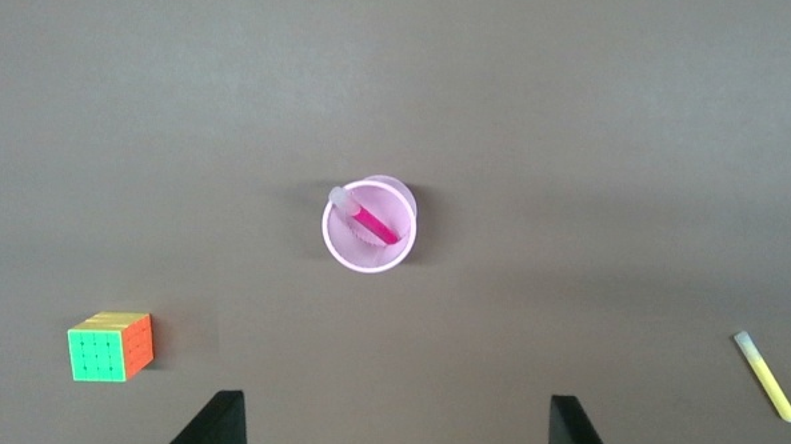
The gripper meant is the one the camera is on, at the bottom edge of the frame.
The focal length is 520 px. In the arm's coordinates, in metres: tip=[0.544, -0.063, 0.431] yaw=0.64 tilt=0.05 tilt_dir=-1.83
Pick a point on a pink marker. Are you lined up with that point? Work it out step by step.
Pink marker: pixel (342, 199)
Spot straight below the gripper: (435, 241)
Offset right in the picture: about -0.083 m
Offset up in the picture: about 0.057 m
Picture right, in the arm's axes = (cos(yaw), sin(yaw)) = (cos(0.64), sin(0.64)) = (0.802, 0.597)
Picture up, in the arm's axes = (-sin(yaw), cos(yaw)) = (-0.597, 0.802)
Move = offset right * picture right + offset up * picture up = -0.083 * (0.802, 0.597) + 0.057 * (-0.597, 0.802) = (-0.101, -0.004) m
Goal = tip + move = (0.544, -0.063) + (-0.101, -0.004) = (0.443, -0.067) m
Length of the move = sqrt((-0.101)^2 + (-0.004)^2) = 0.101 m
Lined up (within 0.02 m)? 0.101 >= 0.02, so no
